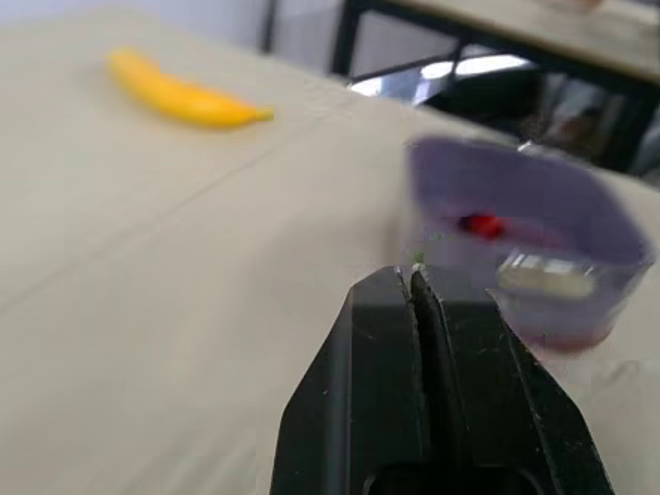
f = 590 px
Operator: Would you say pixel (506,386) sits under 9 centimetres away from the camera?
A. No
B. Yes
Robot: B.
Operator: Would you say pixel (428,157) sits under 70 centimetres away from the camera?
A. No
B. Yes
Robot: B.
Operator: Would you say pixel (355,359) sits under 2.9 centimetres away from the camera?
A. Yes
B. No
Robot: B.
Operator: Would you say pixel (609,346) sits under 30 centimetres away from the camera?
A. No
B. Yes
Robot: A.
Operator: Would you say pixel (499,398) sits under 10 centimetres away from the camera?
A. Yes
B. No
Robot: A.
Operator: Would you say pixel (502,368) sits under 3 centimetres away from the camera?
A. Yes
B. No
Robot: B.
